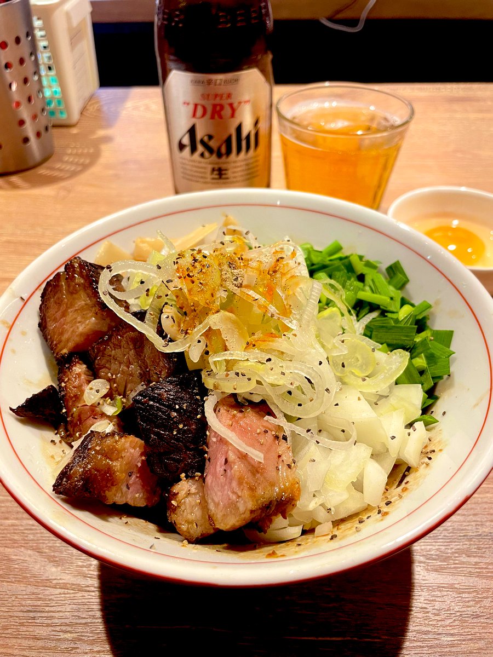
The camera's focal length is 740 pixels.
The grilled meat slice located at (246, 474) lies at a distance from the amber beer in glass located at (342, 139) of about 0.216 m.
The amber beer in glass located at (342, 139) is approximately 0.071 m in width.
Comparing the raw egg yolk located at (459, 242) with the grilled meat slice located at (246, 474), the nearer to the camera is the grilled meat slice.
